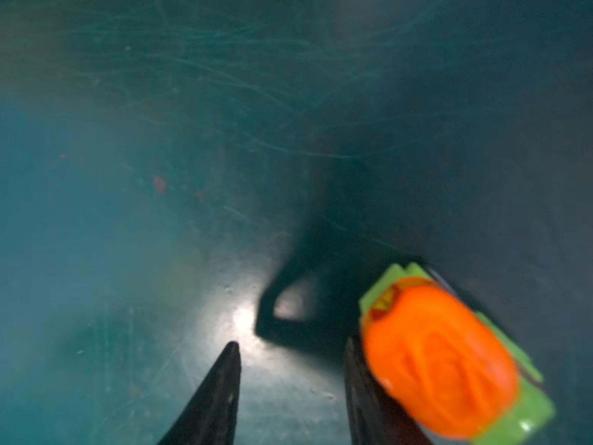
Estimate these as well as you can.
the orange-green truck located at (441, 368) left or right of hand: Right
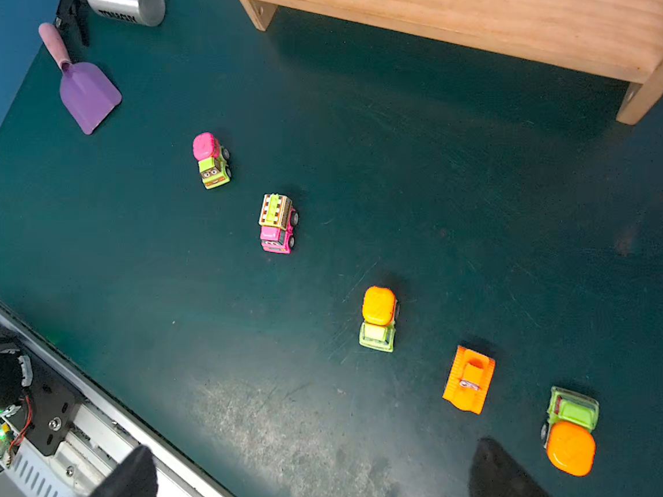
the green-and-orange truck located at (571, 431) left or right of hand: Right
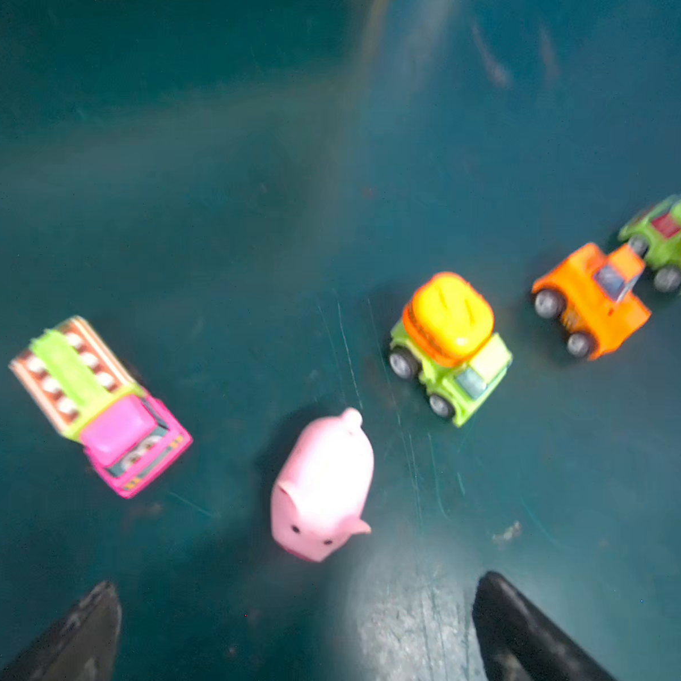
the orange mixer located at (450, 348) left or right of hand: Right
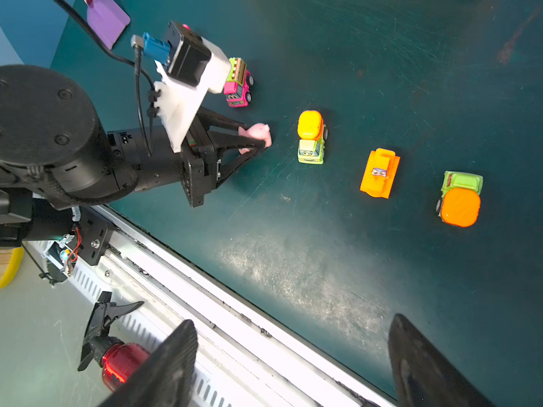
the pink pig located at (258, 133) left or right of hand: Left
